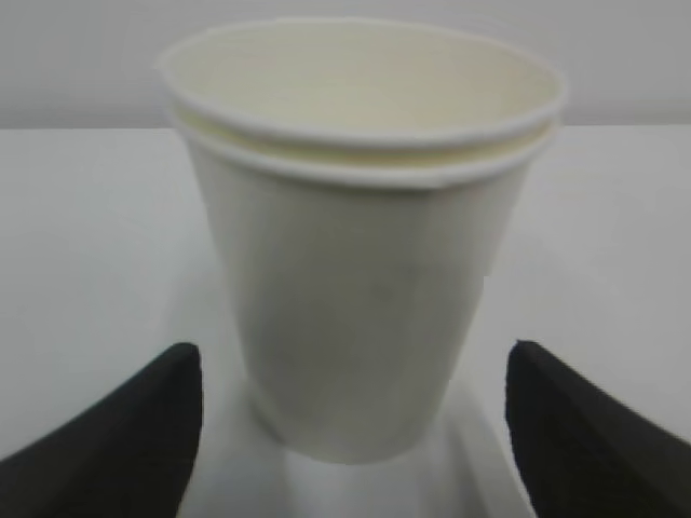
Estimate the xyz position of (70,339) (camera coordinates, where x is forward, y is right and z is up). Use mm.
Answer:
(154, -79, -28)

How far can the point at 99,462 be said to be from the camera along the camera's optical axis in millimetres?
76

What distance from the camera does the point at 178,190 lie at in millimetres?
229

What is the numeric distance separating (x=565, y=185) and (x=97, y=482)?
239mm

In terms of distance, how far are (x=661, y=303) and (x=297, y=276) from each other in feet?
0.51

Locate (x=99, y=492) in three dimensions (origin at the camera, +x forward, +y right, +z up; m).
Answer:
(0.076, -0.035, -0.035)

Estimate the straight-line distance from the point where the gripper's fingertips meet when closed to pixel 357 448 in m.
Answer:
0.01

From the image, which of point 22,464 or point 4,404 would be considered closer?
point 22,464

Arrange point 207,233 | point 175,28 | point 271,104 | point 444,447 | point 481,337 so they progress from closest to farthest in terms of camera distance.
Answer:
point 271,104, point 444,447, point 481,337, point 207,233, point 175,28

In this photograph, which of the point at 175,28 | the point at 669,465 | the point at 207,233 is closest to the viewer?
the point at 669,465

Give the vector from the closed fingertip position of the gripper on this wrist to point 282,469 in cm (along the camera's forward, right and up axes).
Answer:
(0.4, -1.7, -2.2)

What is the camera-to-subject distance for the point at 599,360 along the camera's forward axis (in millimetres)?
161

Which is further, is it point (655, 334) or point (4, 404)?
point (655, 334)

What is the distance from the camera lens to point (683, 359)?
0.537 feet

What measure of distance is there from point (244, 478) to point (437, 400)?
5.0cm

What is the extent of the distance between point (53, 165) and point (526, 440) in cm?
22.4

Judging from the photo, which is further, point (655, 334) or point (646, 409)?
point (655, 334)

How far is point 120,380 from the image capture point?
0.468 feet

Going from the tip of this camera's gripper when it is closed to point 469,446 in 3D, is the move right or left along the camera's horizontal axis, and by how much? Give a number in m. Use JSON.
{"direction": "right", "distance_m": 0.029}

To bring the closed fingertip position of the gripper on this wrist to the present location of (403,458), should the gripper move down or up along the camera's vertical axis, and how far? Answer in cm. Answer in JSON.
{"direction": "down", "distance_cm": 2.1}

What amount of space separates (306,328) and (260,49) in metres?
0.06

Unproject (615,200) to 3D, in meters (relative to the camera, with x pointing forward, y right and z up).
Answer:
(0.249, 0.126, 0.019)

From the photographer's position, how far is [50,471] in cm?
7.2

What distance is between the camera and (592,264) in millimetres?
203

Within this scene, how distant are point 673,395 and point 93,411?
14.9cm

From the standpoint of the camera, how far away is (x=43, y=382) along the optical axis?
14.1 centimetres

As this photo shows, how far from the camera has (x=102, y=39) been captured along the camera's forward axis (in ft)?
0.90
